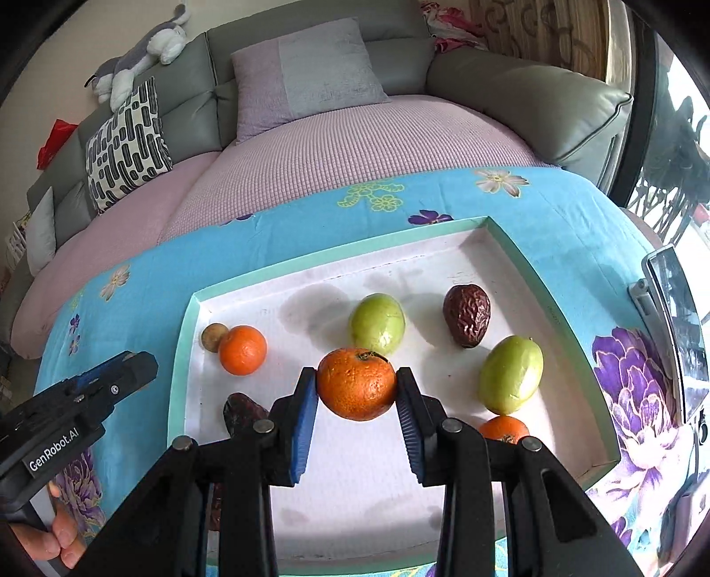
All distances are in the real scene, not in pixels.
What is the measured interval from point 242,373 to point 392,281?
0.142m

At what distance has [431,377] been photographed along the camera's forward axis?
6.85 inches

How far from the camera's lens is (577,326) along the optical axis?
0.166 metres

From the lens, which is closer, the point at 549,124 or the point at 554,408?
the point at 554,408

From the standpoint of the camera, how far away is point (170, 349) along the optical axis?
0.233 meters

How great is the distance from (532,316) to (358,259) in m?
0.155

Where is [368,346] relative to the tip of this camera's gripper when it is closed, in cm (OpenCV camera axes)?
(0.8, -1.1, 3.6)

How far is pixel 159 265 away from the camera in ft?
1.037

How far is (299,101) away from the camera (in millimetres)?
520

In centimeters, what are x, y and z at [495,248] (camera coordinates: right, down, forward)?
(12.8, -5.1, 21.8)

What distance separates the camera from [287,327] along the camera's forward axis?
0.219 m

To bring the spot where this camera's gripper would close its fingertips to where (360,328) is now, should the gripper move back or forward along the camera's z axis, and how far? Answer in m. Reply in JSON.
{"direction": "forward", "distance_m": 0.040}

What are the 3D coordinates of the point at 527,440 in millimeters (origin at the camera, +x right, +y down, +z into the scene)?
(54, 41, 64)

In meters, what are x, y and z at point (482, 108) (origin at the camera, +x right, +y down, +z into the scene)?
(0.292, -0.447, 0.446)

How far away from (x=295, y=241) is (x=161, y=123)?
34.19 inches

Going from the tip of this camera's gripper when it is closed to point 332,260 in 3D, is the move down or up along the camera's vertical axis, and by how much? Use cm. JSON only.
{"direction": "up", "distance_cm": 7.5}

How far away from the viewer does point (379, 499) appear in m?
0.134

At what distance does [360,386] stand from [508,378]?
0.287 feet

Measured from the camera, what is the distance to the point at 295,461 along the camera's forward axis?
0.068 meters

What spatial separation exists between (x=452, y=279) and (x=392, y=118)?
41.3 centimetres

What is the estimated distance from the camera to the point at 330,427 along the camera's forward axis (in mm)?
166

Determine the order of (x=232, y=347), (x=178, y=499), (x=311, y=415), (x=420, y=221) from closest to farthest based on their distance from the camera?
1. (x=178, y=499)
2. (x=311, y=415)
3. (x=232, y=347)
4. (x=420, y=221)

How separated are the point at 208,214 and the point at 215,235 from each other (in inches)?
4.42

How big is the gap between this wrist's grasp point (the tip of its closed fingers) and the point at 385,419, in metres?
0.054

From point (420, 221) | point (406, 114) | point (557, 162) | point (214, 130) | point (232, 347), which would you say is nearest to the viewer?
point (232, 347)

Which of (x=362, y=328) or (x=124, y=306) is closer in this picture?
(x=362, y=328)

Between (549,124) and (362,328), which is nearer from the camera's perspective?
(362,328)
